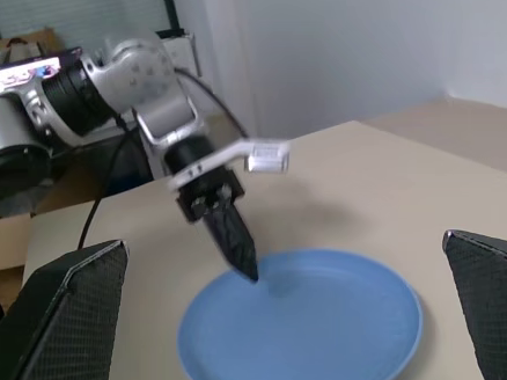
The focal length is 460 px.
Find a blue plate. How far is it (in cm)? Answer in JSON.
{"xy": [318, 334], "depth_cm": 35.6}
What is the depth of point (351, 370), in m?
0.315
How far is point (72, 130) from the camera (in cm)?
40.3
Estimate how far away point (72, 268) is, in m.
0.076
